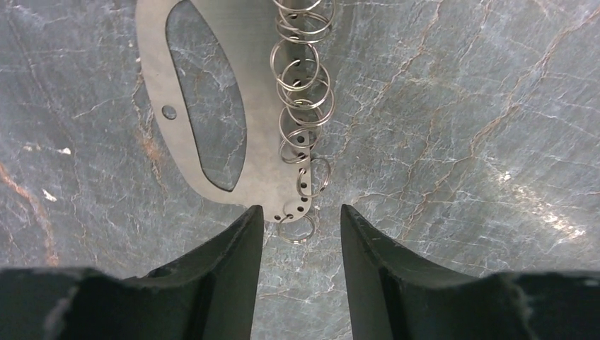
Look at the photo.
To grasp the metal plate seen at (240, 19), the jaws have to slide left.
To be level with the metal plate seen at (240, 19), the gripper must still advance 56 mm.
